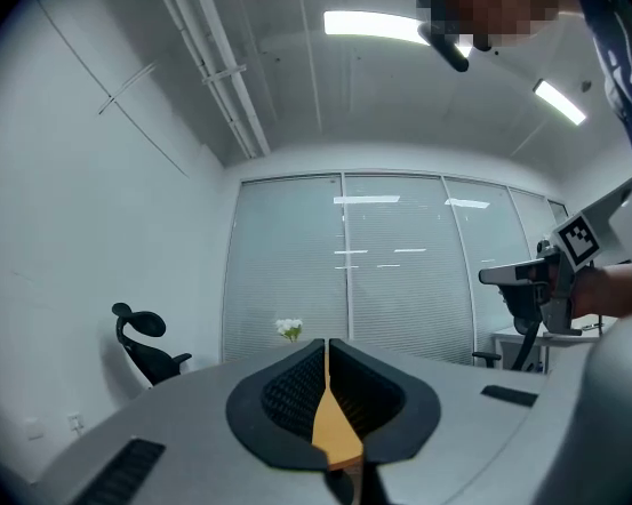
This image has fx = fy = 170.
Input: Nearer to camera: the spot at pixel [244, 120], or the spot at pixel [288, 98]?
Output: The spot at pixel [244, 120].
Input: Nearer to camera: the spot at pixel [391, 199], or the spot at pixel [374, 139]?
Output: The spot at pixel [391, 199].
Input: Nearer to camera: the spot at pixel [413, 153], or the spot at pixel [470, 224]?
Output: The spot at pixel [470, 224].
Input: So how far away from us is the spot at pixel [318, 97] in this picture? [meters]
Output: Approximately 1.42 metres.
Input: If I drew a straight line from the spot at pixel [374, 139] to the spot at pixel [288, 98], how long would it be? [meters]
Output: Approximately 1.24 metres.
